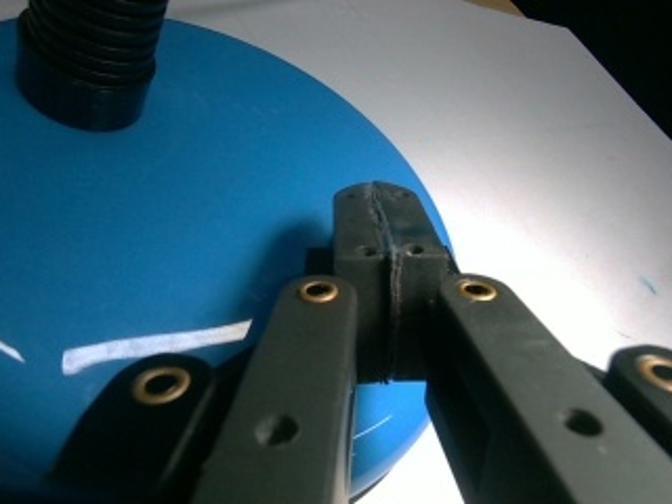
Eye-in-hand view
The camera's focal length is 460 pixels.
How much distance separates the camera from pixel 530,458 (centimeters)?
4.5 cm.

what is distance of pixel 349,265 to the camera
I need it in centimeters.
7.6 cm.

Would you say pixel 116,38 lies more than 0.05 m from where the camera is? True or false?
True.

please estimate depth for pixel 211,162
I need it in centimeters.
11.0 cm.

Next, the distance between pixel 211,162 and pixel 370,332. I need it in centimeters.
5.9 cm.

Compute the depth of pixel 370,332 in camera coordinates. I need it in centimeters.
7.9 cm.

